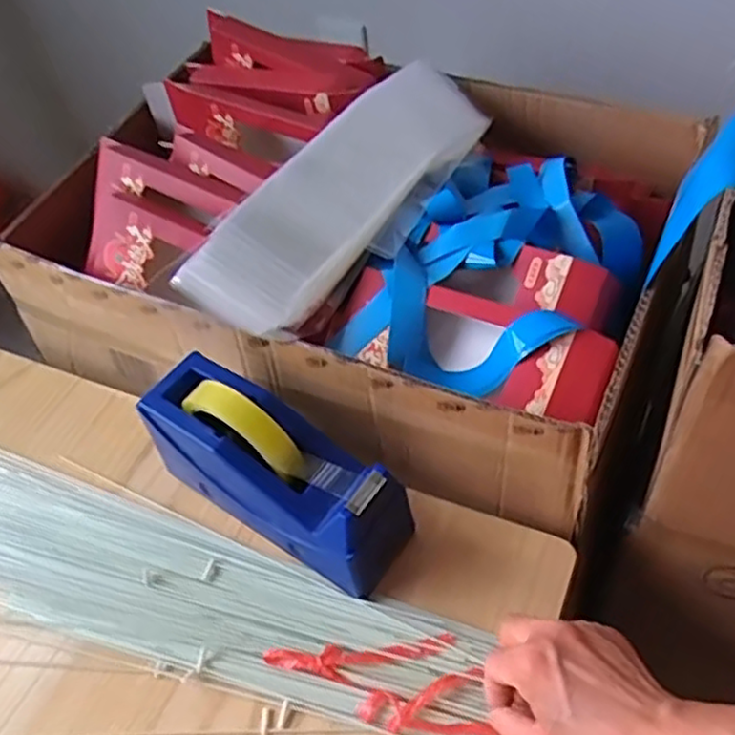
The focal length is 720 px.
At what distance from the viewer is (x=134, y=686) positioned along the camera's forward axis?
48.8cm

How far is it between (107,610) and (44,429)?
0.20 meters

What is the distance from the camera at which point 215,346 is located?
0.59 m

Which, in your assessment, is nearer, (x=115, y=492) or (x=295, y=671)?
(x=295, y=671)

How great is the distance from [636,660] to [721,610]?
0.22 m

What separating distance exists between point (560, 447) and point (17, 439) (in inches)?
18.49

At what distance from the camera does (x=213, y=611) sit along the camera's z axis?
1.672ft

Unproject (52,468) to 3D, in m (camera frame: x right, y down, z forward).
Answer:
(-0.269, 0.086, 0.614)

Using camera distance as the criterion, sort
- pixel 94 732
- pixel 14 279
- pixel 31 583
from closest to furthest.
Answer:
pixel 94 732 → pixel 31 583 → pixel 14 279

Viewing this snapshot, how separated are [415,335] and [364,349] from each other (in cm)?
4.3

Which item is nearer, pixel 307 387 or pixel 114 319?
pixel 307 387

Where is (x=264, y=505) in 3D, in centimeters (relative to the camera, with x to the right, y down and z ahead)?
(-7.1, 9.6, 49.8)

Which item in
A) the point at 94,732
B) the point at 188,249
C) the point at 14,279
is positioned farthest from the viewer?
the point at 14,279

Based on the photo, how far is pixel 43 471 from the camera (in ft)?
2.01

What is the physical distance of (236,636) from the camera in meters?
0.50

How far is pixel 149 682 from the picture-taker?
19.22 inches

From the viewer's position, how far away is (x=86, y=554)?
1.817 feet

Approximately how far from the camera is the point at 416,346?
0.57 metres

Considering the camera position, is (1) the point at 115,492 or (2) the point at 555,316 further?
(1) the point at 115,492

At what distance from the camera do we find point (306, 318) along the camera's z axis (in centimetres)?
56.5

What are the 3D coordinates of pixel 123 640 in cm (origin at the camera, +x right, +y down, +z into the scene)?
(-17.2, 19.3, 50.7)

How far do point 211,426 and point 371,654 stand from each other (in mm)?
189

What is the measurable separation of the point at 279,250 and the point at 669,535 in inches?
14.48
